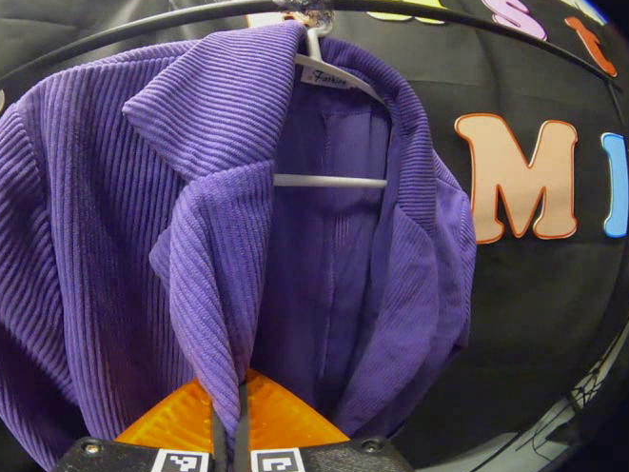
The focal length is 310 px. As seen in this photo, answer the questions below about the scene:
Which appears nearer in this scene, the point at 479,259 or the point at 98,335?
the point at 98,335

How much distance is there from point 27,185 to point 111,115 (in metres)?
0.047

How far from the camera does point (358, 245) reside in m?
0.241

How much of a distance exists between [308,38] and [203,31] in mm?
760

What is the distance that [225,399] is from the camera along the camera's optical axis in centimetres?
9.4

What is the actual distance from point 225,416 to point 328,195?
0.571 feet

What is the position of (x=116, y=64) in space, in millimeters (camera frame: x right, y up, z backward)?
(-77, 84, -88)

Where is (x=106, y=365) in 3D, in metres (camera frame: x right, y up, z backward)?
(-0.076, -0.060, -0.088)

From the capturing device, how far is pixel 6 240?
0.062 metres

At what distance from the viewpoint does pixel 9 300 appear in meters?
0.062

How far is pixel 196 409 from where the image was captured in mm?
90

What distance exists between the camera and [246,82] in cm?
11.0

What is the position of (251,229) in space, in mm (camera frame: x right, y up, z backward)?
(-22, 2, -108)

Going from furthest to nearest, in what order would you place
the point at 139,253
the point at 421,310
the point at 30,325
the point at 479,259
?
the point at 479,259, the point at 421,310, the point at 139,253, the point at 30,325

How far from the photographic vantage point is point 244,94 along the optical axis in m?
0.108

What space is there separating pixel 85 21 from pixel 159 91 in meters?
0.782

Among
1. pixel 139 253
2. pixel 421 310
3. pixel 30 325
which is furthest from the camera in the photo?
pixel 421 310

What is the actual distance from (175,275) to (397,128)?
200mm

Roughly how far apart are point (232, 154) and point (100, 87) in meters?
0.066

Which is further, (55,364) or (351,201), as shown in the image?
(351,201)

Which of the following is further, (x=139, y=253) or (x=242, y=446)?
(x=139, y=253)

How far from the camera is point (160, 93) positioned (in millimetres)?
91

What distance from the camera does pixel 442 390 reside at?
2.080 feet
